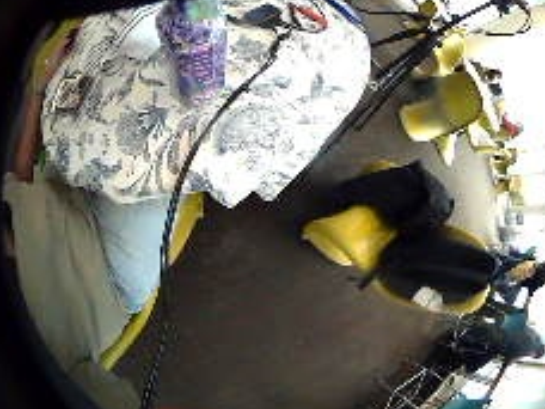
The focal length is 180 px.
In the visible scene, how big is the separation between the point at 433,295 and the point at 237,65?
86.2 cm

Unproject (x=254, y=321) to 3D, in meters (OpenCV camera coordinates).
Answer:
(-0.136, 0.682, 0.964)

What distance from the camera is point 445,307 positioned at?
0.395m

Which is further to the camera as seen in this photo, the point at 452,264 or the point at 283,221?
the point at 283,221

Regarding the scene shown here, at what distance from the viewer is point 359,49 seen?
32.6 cm

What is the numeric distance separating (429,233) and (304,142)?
2.085 feet

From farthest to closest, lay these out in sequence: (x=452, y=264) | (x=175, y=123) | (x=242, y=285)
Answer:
(x=242, y=285) → (x=452, y=264) → (x=175, y=123)

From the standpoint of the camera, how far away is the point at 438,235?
0.494 metres

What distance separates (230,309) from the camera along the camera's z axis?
96.6 cm

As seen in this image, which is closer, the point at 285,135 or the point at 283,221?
the point at 285,135

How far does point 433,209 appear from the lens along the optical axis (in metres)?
0.497

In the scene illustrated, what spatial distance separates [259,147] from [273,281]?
0.944m

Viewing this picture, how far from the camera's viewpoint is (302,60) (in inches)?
11.51

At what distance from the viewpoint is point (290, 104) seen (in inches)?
11.15

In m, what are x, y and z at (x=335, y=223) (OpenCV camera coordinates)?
(0.242, 0.076, 0.669)

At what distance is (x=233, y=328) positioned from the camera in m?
0.934

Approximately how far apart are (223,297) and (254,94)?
103.5 centimetres

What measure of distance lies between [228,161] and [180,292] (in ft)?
3.337

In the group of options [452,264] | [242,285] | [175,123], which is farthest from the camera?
[242,285]

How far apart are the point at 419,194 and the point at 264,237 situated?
0.860 meters

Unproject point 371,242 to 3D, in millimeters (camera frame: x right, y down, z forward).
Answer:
(376, 153, 618)

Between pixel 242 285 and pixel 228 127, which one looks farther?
pixel 242 285

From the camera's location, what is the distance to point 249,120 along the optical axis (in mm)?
270
